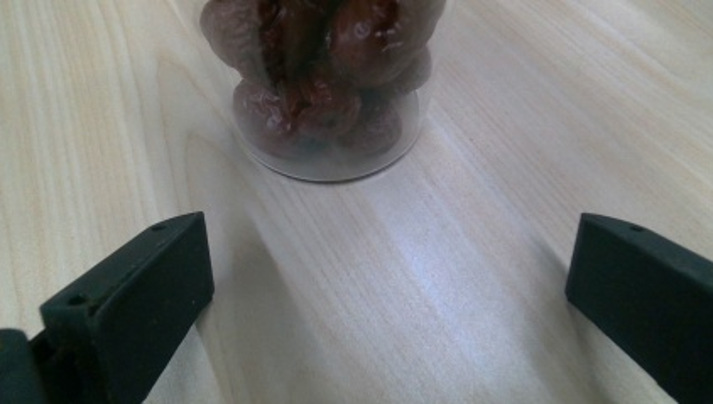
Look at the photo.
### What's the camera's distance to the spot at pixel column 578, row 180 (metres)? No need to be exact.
0.11m

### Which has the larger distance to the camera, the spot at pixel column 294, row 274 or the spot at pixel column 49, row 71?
the spot at pixel column 49, row 71

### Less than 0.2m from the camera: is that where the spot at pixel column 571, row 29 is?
yep

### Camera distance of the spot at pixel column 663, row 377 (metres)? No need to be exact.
0.06m

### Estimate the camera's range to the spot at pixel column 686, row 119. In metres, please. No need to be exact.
0.12m

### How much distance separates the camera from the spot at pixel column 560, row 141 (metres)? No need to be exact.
0.12m

